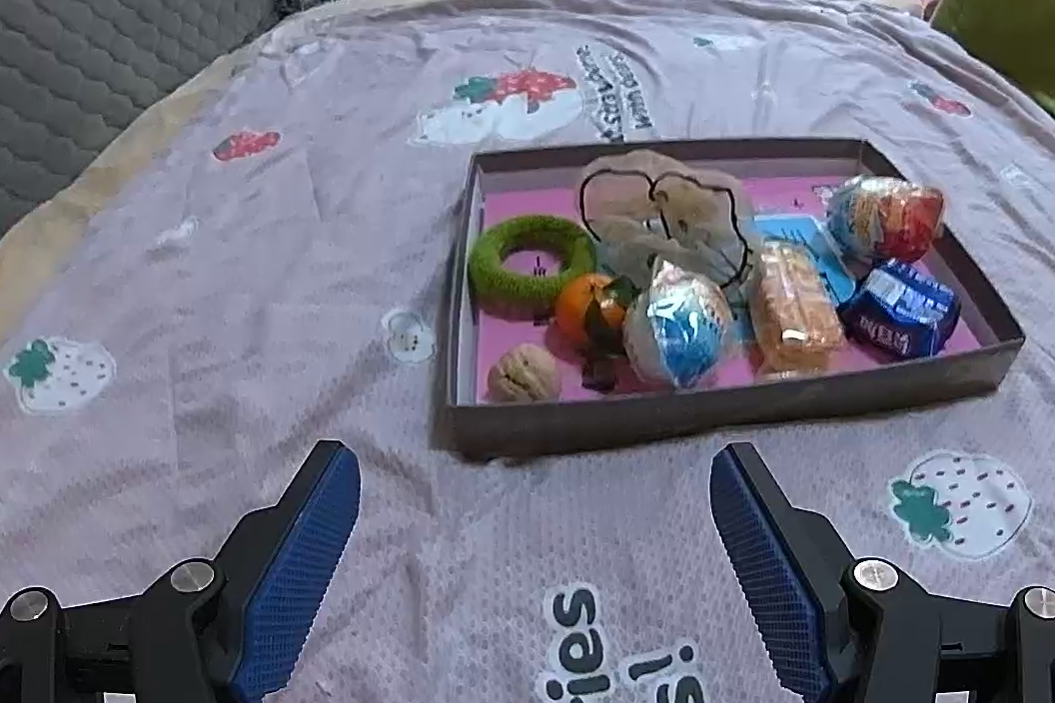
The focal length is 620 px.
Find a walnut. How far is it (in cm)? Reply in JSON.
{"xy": [523, 373], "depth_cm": 27.1}
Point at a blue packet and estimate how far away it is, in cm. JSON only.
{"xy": [899, 309], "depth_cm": 28.4}
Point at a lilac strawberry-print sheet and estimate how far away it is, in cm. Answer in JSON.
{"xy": [312, 362], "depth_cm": 30.7}
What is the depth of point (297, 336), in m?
0.32
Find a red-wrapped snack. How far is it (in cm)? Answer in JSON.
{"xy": [885, 217], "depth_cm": 32.0}
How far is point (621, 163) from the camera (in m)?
0.35
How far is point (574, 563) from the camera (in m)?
0.22
